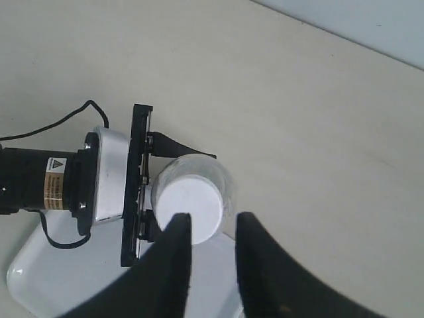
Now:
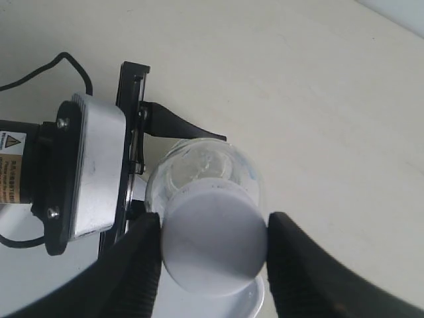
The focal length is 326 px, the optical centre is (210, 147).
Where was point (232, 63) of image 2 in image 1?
[219, 87]
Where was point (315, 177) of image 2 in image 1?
[295, 173]
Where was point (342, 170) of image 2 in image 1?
[317, 166]
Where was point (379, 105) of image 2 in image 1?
[344, 109]
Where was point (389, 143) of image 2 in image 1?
[355, 140]
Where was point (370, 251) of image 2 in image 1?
[347, 231]
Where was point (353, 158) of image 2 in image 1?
[326, 154]
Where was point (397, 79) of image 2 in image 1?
[358, 86]
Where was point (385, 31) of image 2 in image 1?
[345, 47]
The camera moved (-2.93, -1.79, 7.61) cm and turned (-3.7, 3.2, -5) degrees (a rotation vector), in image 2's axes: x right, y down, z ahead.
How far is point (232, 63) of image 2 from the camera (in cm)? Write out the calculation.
Match in image 1: (219, 87)
Lens distortion: small
Without the rotation = (219, 87) rotated by (3.7, -3.2, 5) degrees = (207, 65)
Shift in x = 207 - 232 = -25 px
Pixels from centre = 207 - 210 = -3 px
Depth = (focal length · move right - pixels from centre · move ahead) / shift = (326 · (-2.93) - (-3) · 7.61) / (-25) = (-955.18 - (-22.83)) / (-25) = -932.35 / (-25) = 37.3 cm
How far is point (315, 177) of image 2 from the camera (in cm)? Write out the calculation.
Match in image 1: (295, 173)
Lens distortion: small
Without the rotation = (295, 173) rotated by (3.7, -3.2, 5) degrees = (274, 158)
Shift in x = 274 - 315 = -41 px
Pixels from centre = 274 - 210 = 64 px
Depth = (focal length · move right - pixels from centre · move ahead) / shift = (326 · (-2.93) - 64 · 7.61) / (-41) = (-955.18 - 487.04) / (-41) = -1442.22 / (-41) = 35.2 cm
